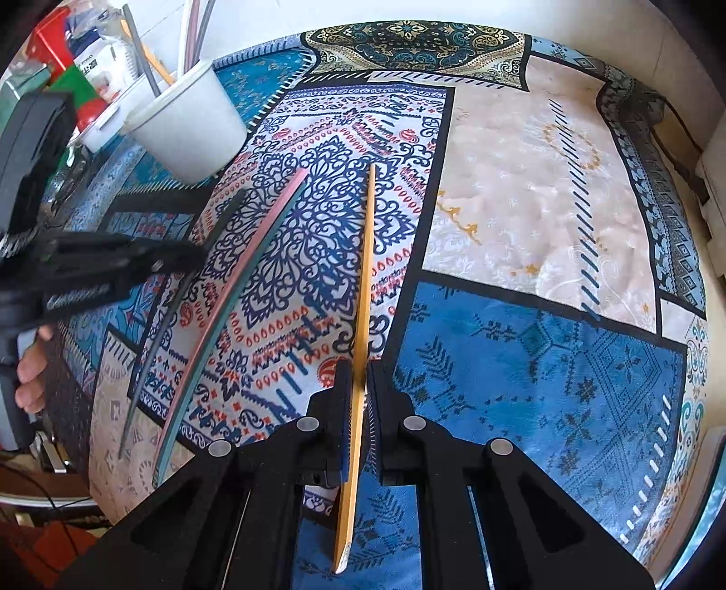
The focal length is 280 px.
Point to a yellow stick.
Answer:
[364, 299]

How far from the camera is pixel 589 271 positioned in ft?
0.39

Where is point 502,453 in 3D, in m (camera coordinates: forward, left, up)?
(0.060, -0.040, -0.042)

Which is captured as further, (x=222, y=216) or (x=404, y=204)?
(x=222, y=216)

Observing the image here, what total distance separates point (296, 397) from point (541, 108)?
0.30 metres

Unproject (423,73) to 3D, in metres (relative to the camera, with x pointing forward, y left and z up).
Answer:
(0.208, -0.069, 0.228)

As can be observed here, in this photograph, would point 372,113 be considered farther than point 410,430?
Yes

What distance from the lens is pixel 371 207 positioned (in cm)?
15.9

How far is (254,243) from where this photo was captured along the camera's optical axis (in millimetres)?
163

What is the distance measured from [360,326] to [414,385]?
0.04 meters

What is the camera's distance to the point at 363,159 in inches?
6.86

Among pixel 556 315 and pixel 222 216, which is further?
pixel 222 216

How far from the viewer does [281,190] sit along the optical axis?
183mm

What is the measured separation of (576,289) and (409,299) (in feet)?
0.32

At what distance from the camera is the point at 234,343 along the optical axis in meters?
0.15

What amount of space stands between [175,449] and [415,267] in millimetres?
185

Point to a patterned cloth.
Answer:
(536, 191)

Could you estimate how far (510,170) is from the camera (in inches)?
5.94

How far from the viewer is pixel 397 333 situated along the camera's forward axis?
5.25 inches
